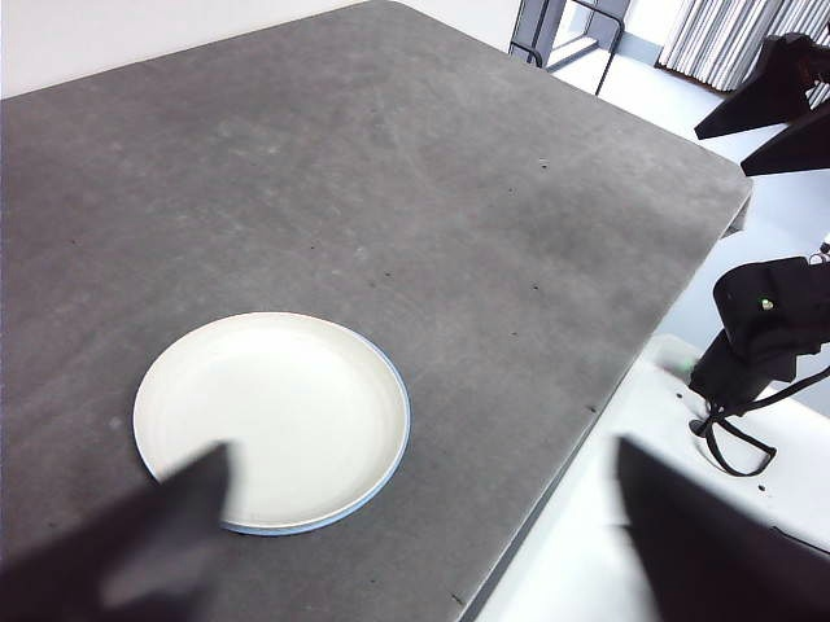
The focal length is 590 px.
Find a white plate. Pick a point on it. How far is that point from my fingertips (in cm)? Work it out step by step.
Where the fingertips would meet: pixel (429, 453), depth ≈ 12.3 cm
White plate: pixel (306, 401), depth ≈ 49.6 cm
Ahead = object depth - fingertip depth = 49.6 - 12.3 = 37.3 cm
Right of the fingertips ≈ -10.1 cm
Down from the fingertips ≈ 4.6 cm
Total distance = √(ahead² + right² + down²) = √(37.3² + (-10.1)² + 4.6²) = 38.9 cm
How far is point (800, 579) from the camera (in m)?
0.071
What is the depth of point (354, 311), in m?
0.578
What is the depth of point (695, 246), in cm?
75.6
